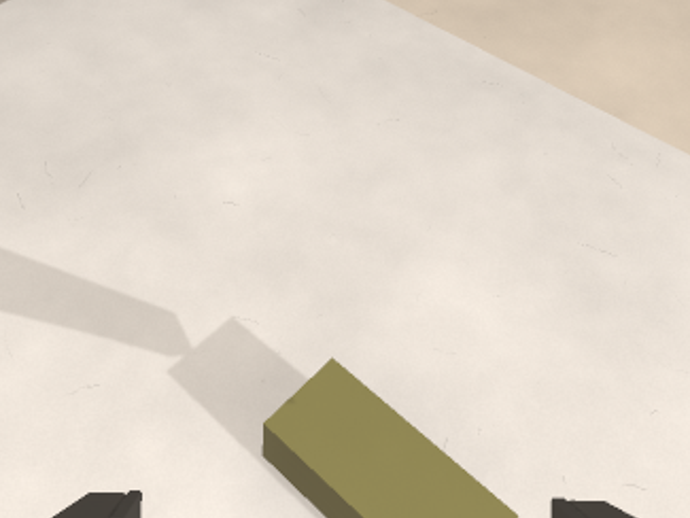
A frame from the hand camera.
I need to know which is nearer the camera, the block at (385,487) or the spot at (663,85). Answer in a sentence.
Of the block at (385,487) and the spot at (663,85), the camera is closer to the block at (385,487).
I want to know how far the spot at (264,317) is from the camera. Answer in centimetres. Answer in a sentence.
The distance between the lens and the spot at (264,317) is 23.3 centimetres.
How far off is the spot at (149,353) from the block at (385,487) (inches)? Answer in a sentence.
The actual distance between the block at (385,487) and the spot at (149,353) is close to 3.3 inches.
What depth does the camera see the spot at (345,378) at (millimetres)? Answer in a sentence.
In camera coordinates, the spot at (345,378) has a depth of 198 millimetres.
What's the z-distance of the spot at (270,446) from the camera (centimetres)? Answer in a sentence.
Along the camera's viewing axis, the spot at (270,446) is 19.6 centimetres out.
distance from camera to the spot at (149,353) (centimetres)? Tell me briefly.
The depth of the spot at (149,353) is 22.1 centimetres.
